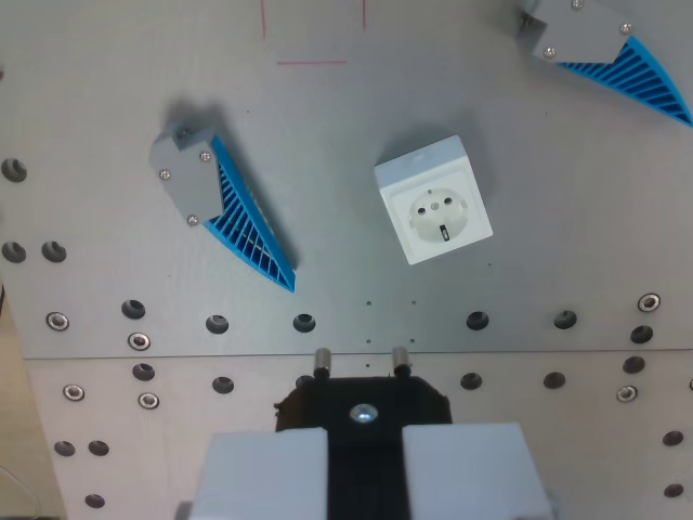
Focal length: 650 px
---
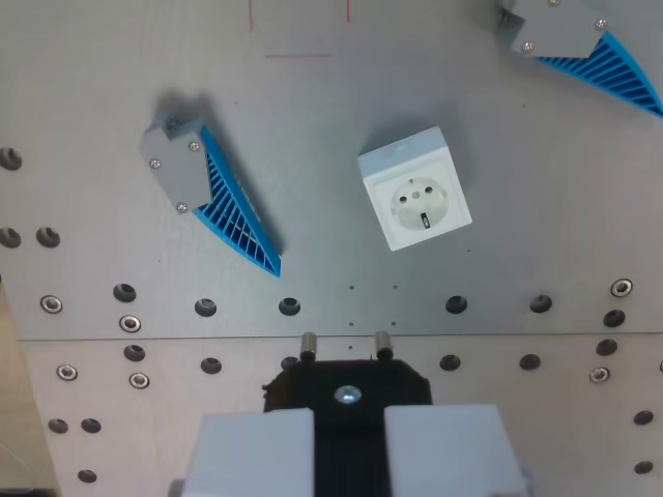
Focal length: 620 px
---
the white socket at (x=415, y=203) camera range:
0.445 metres
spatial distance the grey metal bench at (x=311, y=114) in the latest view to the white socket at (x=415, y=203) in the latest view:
0.098 metres
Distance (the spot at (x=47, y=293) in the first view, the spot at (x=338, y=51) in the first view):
0.291 metres
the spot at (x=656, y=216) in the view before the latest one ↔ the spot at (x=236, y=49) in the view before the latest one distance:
0.325 metres
